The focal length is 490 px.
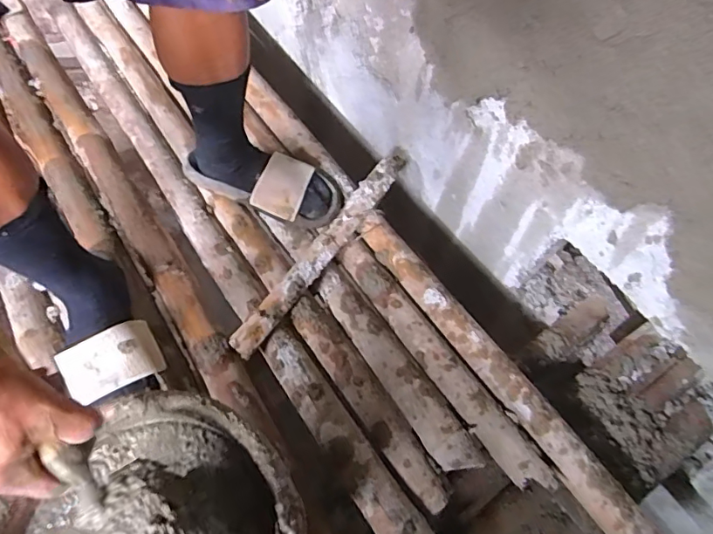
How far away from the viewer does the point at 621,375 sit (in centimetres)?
71.9

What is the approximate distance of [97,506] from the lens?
39.0cm

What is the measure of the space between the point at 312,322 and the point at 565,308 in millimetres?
420

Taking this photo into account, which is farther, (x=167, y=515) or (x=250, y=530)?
(x=250, y=530)

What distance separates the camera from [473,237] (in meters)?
0.849

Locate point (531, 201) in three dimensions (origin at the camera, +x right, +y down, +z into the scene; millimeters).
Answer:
(246, -92, 670)

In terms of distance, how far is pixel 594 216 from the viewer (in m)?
0.583

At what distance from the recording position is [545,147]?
0.590 metres

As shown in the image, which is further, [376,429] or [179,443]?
[376,429]

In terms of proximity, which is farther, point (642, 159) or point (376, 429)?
point (376, 429)

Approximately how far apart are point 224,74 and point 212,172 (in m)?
0.209

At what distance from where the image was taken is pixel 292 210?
0.786 m

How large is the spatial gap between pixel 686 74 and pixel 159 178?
77.0cm

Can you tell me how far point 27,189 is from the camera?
51.9 centimetres

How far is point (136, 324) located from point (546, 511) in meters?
0.583

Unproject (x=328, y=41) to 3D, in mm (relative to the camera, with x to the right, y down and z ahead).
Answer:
(-53, -443, 945)

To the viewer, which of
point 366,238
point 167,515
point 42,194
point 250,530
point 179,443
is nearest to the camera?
point 167,515

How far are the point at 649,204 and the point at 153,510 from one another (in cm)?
53.1

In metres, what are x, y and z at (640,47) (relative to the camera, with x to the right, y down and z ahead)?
(0.258, -0.199, 0.420)

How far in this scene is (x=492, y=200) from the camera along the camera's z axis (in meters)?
0.743

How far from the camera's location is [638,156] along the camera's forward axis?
1.590 ft

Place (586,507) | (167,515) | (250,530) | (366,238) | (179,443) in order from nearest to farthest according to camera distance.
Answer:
(167,515) < (250,530) < (179,443) < (586,507) < (366,238)

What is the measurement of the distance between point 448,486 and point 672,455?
31.3 cm
